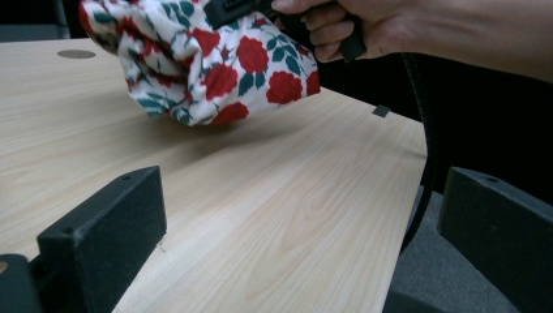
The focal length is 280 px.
Compared with the spot at pixel (x=180, y=261), the spot at pixel (x=381, y=187) is farther from the lens by 11 cm.
Measured from the camera, the spot at pixel (x=253, y=125) is 34 cm away.
Out of the spot at pixel (x=308, y=110) and the spot at pixel (x=466, y=208), the one further from the camera is the spot at pixel (x=308, y=110).
The segment joining the spot at pixel (x=12, y=193) and the spot at pixel (x=308, y=110) has a length of 33 cm.
Along the camera's viewing axis, the spot at pixel (x=12, y=193) is 19 cm out.
The spot at pixel (x=180, y=261) and the spot at pixel (x=466, y=208) sit about 15 cm from each other.
The spot at pixel (x=211, y=144) lies at roughly 29 cm from the camera.
